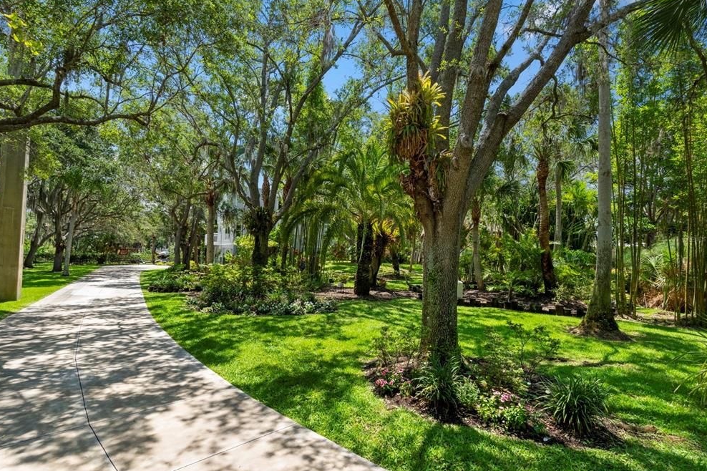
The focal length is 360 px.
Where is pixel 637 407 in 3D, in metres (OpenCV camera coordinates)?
(3.56, 2.16, 4.46)

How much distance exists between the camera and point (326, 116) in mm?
15087

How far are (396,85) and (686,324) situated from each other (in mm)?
12319

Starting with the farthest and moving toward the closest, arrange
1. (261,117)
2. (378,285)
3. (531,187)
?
(531,187) → (378,285) → (261,117)

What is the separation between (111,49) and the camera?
9.09 metres

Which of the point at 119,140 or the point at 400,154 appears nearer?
the point at 400,154

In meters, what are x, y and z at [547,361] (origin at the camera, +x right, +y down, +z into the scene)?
(3.37, 2.20, 6.22)

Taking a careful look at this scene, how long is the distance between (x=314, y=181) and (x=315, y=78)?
3.94m

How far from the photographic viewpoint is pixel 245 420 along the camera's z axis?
3912 millimetres

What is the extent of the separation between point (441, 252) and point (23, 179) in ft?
44.4

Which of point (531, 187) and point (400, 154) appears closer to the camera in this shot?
point (400, 154)

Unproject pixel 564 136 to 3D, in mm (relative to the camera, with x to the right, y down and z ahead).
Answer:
(8076, -3782, 13692)

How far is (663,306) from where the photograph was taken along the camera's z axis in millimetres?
11958

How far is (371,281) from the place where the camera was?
15.6 metres

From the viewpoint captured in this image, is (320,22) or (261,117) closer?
(320,22)

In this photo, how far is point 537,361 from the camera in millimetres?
4994

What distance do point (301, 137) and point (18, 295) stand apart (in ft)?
38.3

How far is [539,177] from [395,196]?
5.68 meters

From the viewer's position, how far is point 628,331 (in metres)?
8.81

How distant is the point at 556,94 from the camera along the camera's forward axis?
24.3ft

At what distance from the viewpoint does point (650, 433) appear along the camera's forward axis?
3.83 metres

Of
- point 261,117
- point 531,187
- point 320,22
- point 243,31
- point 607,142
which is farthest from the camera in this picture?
point 531,187

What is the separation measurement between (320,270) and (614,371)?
1257cm
